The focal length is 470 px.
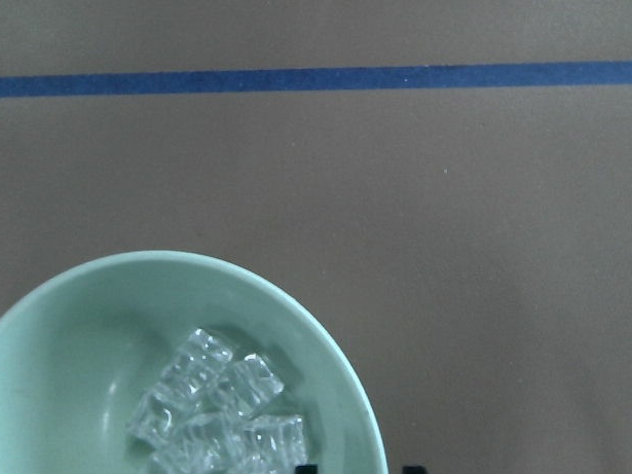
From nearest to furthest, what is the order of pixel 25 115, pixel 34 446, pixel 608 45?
pixel 34 446, pixel 608 45, pixel 25 115

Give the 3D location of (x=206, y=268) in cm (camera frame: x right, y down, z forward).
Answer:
(-3.3, 1.0, 14.3)

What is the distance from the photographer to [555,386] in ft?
0.574

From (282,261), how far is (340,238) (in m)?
0.026

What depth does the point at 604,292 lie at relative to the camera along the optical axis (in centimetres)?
17.7

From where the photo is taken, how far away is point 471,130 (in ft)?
0.626

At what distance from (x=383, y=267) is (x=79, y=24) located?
0.579 ft

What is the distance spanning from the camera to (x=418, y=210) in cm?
18.9

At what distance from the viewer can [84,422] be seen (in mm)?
179

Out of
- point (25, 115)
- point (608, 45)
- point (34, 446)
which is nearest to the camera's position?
point (34, 446)

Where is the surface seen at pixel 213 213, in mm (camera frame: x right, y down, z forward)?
(-43, -10, 198)

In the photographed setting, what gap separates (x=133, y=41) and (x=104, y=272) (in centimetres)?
12.1

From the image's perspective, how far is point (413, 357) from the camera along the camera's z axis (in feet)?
0.597

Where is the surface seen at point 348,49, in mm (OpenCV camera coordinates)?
(14, -79, 202)

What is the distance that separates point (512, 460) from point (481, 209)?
9.4 cm

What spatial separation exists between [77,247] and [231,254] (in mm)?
68

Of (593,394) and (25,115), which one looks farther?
(25,115)

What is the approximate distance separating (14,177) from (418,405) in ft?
0.646

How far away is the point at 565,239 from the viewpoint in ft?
0.595

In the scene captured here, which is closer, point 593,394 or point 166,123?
point 593,394

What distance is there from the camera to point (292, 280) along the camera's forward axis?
0.628ft

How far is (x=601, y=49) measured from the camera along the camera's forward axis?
7.46 inches
